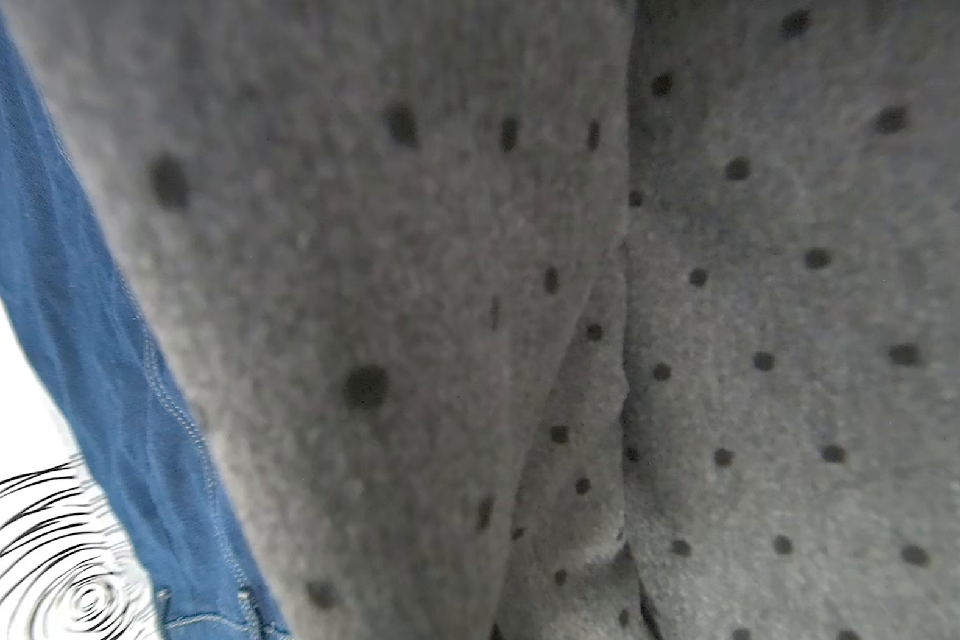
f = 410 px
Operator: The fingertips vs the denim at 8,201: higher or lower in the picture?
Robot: Lower.
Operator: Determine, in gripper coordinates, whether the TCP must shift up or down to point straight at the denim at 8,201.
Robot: Up.
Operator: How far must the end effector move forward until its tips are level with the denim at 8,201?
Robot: 23.6 cm.
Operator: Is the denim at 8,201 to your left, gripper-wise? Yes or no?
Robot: Yes.
